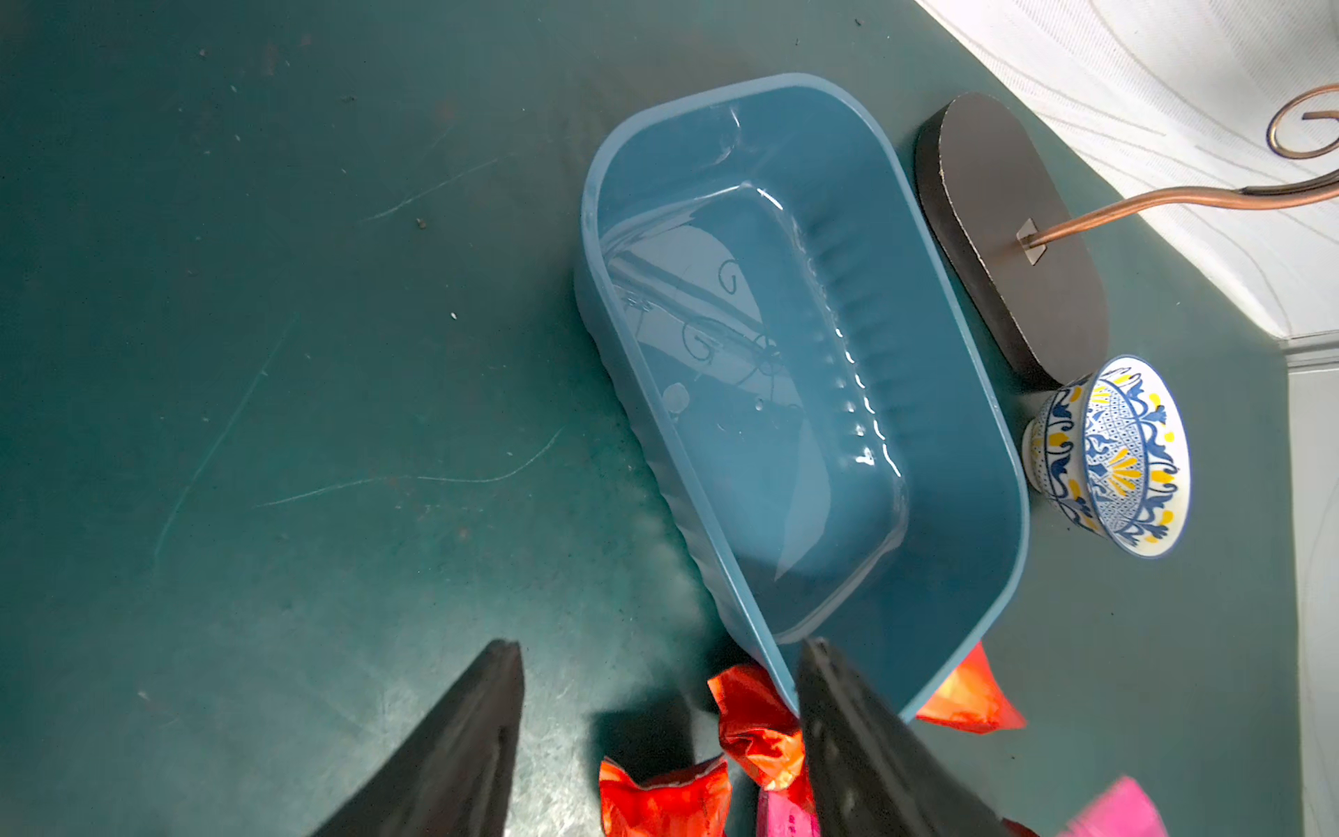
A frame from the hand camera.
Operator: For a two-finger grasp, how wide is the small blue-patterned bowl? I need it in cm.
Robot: 11.6
